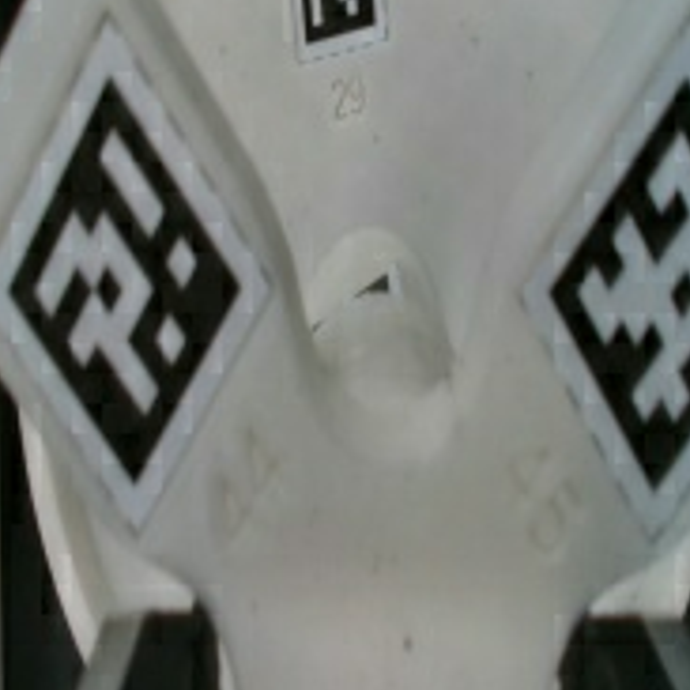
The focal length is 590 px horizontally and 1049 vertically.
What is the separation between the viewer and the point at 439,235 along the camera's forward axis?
6.94 inches

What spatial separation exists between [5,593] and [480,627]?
7.22 inches

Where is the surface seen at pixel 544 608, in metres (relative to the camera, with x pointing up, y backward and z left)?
(-0.018, -0.071, -0.024)

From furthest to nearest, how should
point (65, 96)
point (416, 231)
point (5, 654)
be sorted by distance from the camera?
point (5, 654) → point (416, 231) → point (65, 96)

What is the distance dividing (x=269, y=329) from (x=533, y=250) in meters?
0.029

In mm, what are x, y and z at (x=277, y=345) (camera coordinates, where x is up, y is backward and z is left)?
(0, -66, 8)

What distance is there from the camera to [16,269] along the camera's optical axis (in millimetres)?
63

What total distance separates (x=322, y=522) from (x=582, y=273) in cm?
3.3

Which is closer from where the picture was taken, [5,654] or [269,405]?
[269,405]

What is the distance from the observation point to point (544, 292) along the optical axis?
0.064 meters

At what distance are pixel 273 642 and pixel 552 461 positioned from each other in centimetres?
3.5

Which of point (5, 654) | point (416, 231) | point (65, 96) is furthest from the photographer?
point (5, 654)

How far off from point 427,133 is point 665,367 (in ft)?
0.373

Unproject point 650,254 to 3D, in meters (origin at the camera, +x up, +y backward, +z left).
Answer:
(0.005, -0.063, -0.032)

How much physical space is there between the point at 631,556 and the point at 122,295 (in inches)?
2.35

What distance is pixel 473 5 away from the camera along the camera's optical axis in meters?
0.167

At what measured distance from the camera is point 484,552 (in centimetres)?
7.0

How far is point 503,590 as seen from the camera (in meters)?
0.071

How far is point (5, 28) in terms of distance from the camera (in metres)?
0.175

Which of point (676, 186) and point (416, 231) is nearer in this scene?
point (676, 186)

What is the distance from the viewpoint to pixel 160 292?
0.064m

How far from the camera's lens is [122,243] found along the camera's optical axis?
63mm
